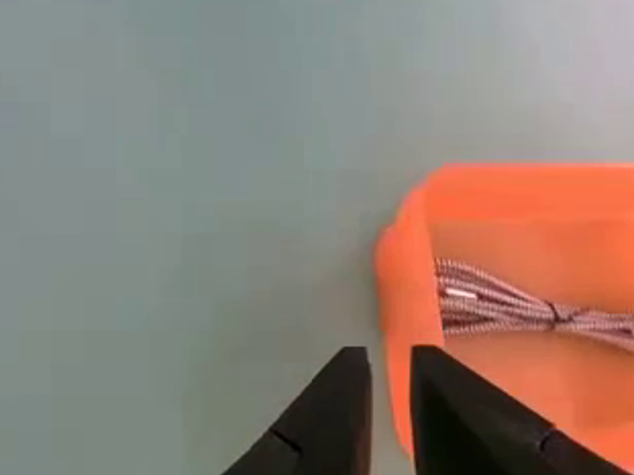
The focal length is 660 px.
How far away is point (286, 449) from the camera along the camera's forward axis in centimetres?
7.0

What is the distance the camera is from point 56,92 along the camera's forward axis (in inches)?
11.60

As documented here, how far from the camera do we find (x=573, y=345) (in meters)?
0.342

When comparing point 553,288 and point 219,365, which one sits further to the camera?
point 553,288

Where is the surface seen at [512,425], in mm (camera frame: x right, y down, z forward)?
(22, 21, 74)

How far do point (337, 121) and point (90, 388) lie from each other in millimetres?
167

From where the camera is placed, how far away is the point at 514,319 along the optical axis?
1.059 ft

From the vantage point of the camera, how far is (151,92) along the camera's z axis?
1.007 ft

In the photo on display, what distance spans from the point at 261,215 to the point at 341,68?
0.088m

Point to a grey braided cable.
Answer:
(559, 310)

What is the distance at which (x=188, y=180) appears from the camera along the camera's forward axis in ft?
0.993

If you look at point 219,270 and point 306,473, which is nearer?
point 306,473

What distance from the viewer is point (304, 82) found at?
1.085 feet

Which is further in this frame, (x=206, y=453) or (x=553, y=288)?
(x=553, y=288)

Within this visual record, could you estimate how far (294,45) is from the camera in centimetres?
33.4

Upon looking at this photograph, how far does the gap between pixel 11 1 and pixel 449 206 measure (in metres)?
0.215

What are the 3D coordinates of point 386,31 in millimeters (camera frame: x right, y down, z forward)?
(36, -106, 351)

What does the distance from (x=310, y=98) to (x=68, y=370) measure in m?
0.166
